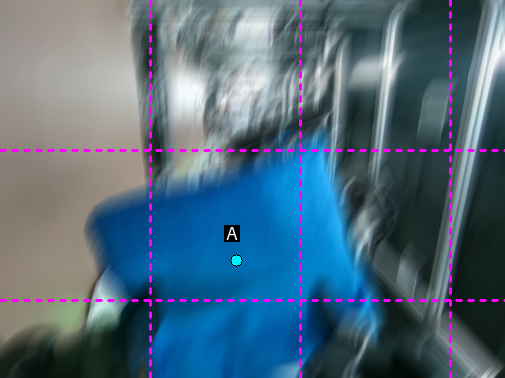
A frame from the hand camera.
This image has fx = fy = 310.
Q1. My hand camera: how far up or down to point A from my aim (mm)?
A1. 27 up

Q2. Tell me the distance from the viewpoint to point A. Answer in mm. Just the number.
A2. 161

